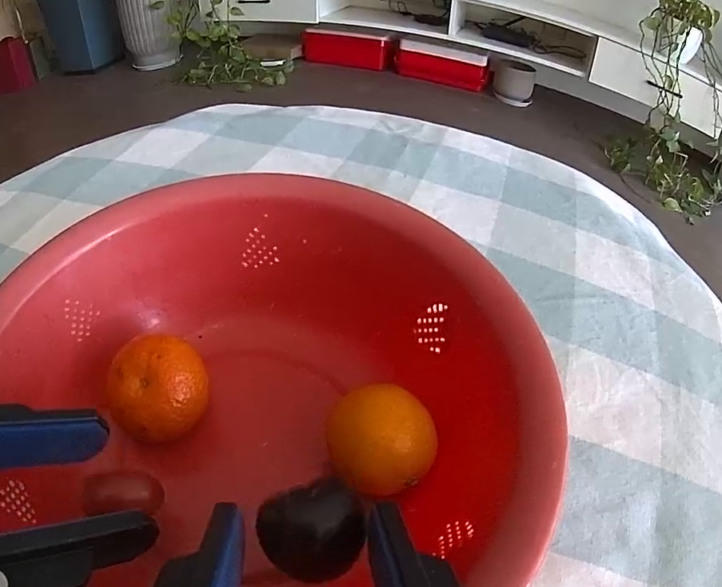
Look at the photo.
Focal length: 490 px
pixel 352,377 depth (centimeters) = 19.7
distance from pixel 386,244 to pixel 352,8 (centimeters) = 204.0
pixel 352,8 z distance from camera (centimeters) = 183.6
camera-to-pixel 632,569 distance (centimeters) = 14.6
